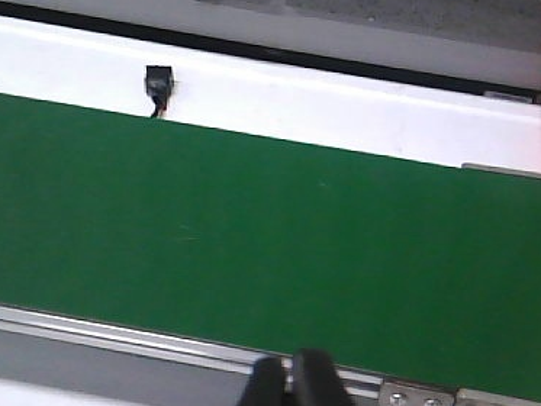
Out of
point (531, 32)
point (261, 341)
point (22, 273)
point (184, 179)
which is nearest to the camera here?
point (261, 341)

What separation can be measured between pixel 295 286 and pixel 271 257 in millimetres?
22

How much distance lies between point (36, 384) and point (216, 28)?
1.093 feet

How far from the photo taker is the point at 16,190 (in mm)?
392

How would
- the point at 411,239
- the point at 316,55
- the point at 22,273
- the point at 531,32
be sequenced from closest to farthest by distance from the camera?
the point at 22,273
the point at 411,239
the point at 531,32
the point at 316,55

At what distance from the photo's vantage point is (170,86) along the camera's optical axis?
0.564m

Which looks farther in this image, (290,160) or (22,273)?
(290,160)

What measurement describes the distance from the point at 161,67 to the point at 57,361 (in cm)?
27.6

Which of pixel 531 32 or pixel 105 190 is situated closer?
pixel 105 190

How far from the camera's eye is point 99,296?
34.6 centimetres

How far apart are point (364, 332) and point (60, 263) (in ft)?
0.506

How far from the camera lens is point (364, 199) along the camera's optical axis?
0.397 metres

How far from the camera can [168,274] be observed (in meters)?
0.356

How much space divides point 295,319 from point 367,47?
30.8cm

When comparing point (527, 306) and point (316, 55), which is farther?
point (316, 55)

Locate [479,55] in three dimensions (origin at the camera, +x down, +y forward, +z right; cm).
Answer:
(-11.6, 56.2, 16.4)

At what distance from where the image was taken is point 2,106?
0.440m

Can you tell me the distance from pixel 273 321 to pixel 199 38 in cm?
34.3

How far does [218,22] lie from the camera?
595 mm

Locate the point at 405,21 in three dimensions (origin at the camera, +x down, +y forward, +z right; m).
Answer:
(-0.139, 0.545, 0.103)

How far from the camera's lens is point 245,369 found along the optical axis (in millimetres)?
333

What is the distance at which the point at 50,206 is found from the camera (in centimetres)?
38.5

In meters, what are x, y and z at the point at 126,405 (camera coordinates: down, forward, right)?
(0.108, 0.383, -0.077)
